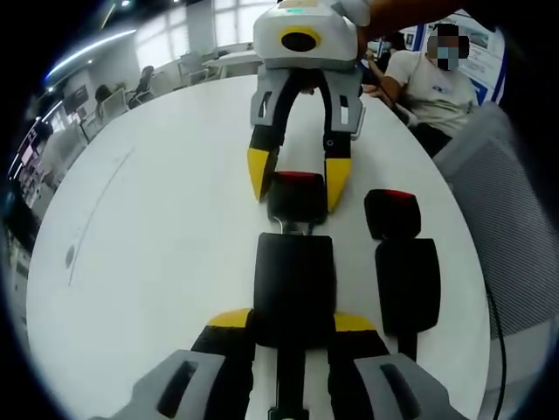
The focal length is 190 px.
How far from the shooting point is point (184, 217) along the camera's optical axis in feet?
0.55

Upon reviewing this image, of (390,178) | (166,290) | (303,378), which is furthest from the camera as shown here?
(390,178)

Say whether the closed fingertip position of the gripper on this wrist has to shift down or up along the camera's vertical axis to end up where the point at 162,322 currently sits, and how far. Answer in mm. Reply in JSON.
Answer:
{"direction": "down", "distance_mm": 23}

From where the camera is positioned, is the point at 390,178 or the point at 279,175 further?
the point at 390,178

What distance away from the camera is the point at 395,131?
0.28 meters

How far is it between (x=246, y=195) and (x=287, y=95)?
0.352 feet

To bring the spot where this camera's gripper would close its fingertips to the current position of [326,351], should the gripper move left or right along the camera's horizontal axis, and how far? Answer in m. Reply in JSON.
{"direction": "right", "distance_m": 0.024}

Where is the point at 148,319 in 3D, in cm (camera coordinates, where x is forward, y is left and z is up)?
(11.1, 12.1, -8.2)

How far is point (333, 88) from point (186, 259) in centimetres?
19.5

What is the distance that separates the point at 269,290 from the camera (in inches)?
3.98

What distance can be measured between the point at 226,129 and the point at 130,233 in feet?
0.68

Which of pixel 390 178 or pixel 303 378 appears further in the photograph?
pixel 390 178

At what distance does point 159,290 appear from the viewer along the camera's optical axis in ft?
0.41

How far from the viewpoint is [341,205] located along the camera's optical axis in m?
0.18

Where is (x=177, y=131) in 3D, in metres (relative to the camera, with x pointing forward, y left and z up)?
(0.270, 0.206, 0.174)

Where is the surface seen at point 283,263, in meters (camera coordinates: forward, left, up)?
(0.115, 0.003, -0.025)

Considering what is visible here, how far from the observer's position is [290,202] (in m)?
0.15

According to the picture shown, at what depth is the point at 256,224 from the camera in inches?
6.45

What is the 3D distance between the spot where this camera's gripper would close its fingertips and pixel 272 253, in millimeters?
42

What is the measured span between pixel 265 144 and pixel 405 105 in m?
0.92

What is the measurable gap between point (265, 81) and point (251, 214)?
5.04 inches

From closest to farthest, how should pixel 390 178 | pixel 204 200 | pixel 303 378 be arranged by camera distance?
pixel 303 378 < pixel 204 200 < pixel 390 178

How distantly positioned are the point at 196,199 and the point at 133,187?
0.13 m

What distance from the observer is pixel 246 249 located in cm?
15.1

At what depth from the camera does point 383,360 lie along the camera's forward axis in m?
0.05

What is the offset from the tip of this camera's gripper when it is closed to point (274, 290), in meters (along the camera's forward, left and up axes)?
(-0.014, 0.011, 0.021)

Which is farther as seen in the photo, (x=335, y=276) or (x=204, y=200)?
(x=204, y=200)
